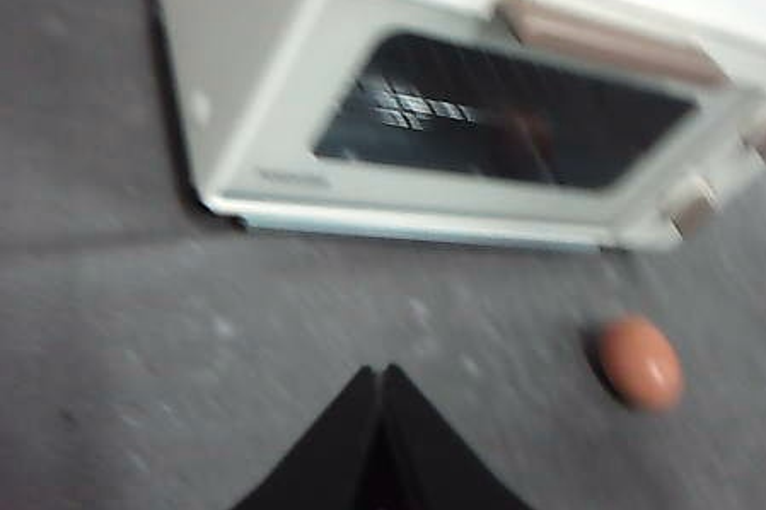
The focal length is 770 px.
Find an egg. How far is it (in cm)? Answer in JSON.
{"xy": [638, 362], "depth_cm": 47.8}
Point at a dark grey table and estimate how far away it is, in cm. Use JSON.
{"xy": [28, 355], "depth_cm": 32.9}
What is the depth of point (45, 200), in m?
0.385
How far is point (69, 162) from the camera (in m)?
0.408
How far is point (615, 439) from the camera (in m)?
0.462
